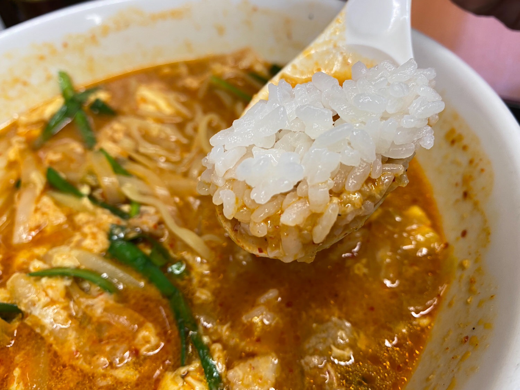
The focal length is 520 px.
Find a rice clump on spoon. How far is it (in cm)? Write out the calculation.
Position in the image: (318, 157)
Edge pixels: (220, 219), (434, 76)
Size in pixels = √((434 − 220)² + (219 − 76)²) = 257 px
Real size ≈ 6.4 cm
Distance = focal length × real size ÷ size in pixels = 520 × 6.4 ÷ 257 = 12.9 cm
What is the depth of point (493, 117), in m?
0.138
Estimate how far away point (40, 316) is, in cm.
14.7
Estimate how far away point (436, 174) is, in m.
0.167
